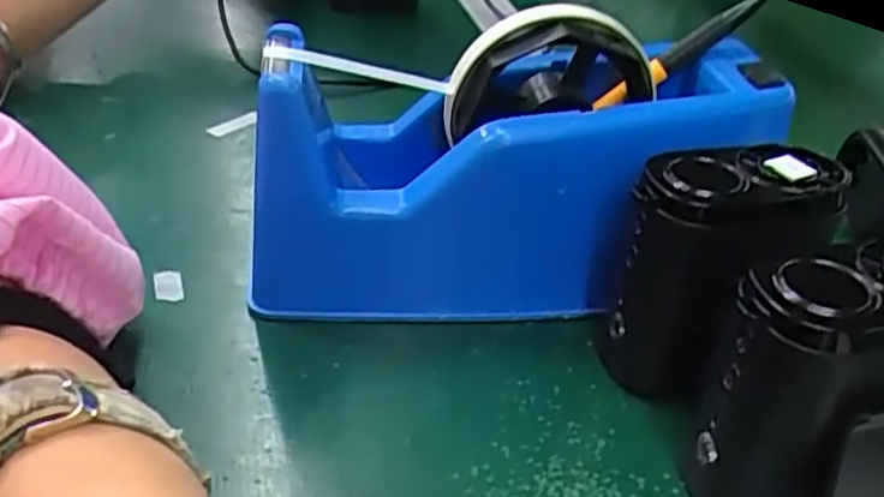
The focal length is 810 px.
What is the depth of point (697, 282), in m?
0.261
